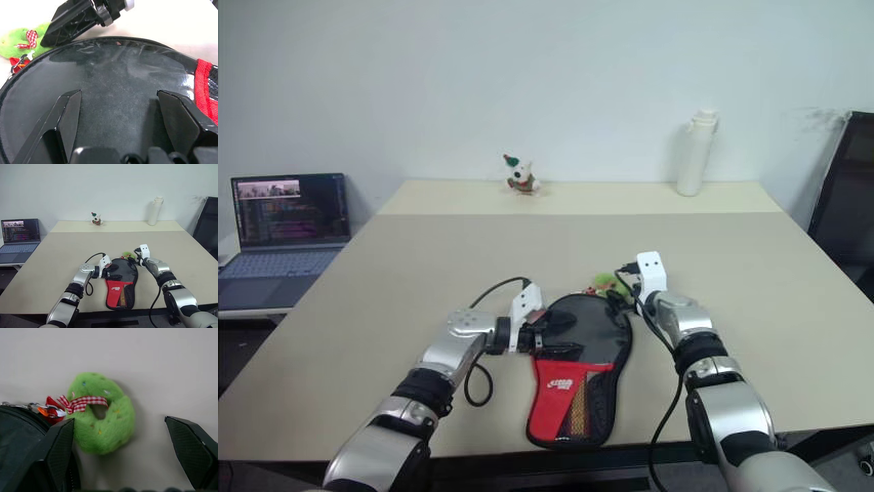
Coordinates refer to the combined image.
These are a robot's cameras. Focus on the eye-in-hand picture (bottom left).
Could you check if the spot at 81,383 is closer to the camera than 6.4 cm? no
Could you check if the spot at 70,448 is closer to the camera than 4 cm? no
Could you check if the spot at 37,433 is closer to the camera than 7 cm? no
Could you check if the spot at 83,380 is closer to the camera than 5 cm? no
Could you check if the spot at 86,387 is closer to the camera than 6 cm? no
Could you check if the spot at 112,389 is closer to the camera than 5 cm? no
